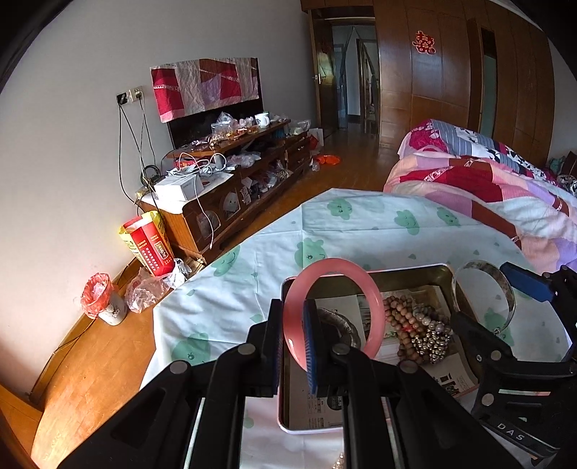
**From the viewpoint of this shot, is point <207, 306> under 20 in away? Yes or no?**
Yes

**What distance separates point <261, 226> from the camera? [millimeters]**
~1389 mm

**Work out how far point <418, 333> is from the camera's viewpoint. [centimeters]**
~17.8 cm

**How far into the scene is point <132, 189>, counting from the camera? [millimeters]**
~1000 mm

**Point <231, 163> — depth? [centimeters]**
~118.9 cm

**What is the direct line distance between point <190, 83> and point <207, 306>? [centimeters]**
~130.7 cm

